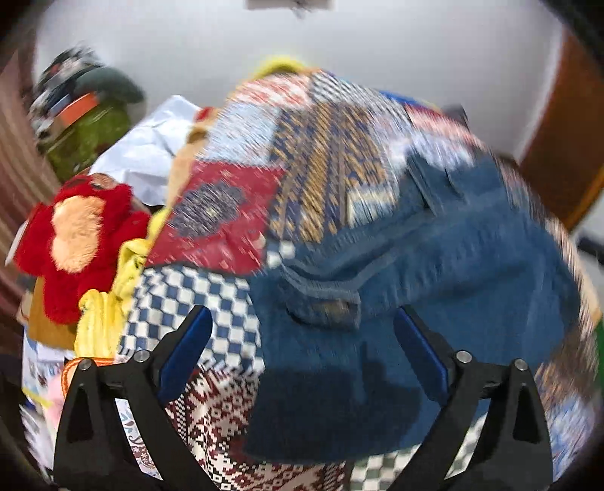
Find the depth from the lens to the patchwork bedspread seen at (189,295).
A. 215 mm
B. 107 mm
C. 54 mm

A.

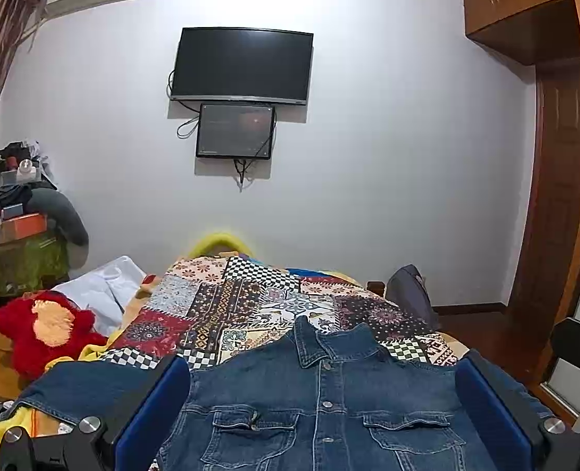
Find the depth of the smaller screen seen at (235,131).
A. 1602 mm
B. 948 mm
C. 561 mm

A.

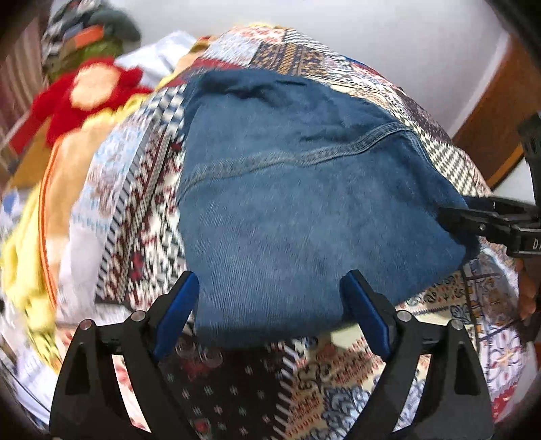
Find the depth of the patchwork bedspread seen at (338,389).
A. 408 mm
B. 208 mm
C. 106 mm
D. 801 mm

C.

